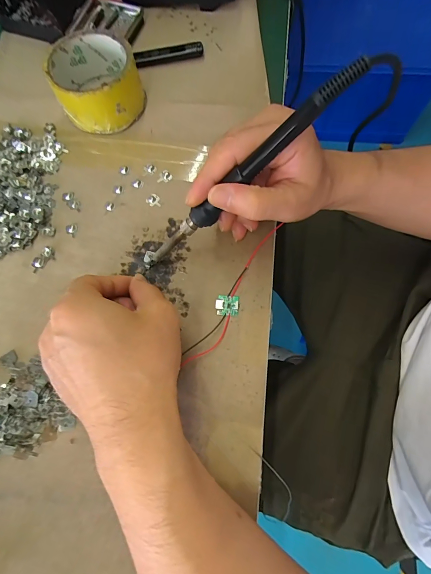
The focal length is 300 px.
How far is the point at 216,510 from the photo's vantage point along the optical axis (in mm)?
169

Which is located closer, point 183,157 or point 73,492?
point 73,492

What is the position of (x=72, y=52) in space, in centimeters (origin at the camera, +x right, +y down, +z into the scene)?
(-14.7, -24.0, 30.9)

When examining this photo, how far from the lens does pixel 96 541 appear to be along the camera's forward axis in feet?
0.71

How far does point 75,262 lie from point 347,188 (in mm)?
251

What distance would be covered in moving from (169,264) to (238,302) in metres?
0.07

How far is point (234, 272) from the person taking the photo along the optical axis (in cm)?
27.0

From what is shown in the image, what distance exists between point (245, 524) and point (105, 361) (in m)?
0.13

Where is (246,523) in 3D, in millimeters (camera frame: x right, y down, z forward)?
(19, 142, 181)

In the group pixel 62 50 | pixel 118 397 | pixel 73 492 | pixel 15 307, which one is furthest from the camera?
pixel 62 50

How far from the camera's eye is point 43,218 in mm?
289

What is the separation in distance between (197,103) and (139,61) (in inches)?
3.43

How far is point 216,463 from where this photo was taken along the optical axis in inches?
9.08

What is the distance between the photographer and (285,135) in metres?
0.20

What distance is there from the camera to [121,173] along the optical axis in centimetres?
30.4

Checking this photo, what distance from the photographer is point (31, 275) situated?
0.28m

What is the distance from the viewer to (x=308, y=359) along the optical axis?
39.5 centimetres

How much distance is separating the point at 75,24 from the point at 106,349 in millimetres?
394

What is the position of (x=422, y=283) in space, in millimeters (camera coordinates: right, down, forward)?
(249, -4, 364)

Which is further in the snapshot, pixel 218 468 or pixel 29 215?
pixel 29 215

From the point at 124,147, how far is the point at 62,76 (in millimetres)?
101

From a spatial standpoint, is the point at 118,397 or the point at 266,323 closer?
the point at 118,397

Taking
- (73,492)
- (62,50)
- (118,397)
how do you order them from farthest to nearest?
(62,50) → (73,492) → (118,397)
